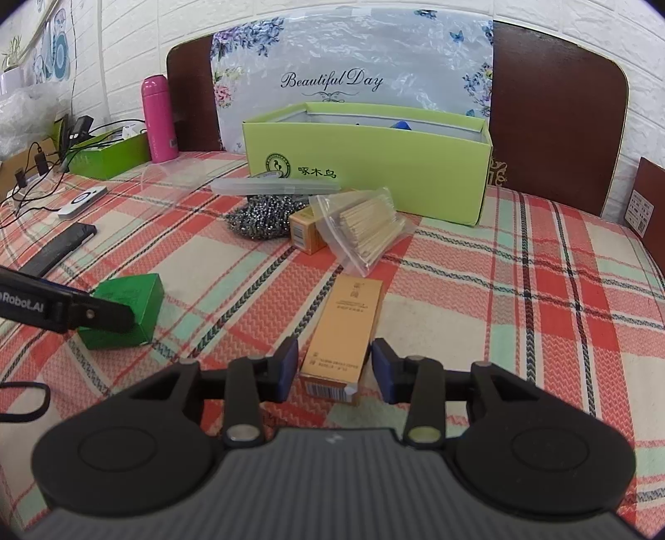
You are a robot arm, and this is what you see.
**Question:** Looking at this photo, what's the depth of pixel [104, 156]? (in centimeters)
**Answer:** about 47.6 cm

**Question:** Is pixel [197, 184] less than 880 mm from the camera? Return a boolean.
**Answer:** true

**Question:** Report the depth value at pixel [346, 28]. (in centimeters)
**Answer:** about 35.1 cm

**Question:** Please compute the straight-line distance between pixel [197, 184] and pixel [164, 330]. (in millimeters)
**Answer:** about 280 mm

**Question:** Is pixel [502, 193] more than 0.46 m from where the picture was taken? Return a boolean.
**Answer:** false

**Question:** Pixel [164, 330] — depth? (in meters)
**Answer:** about 0.193 m

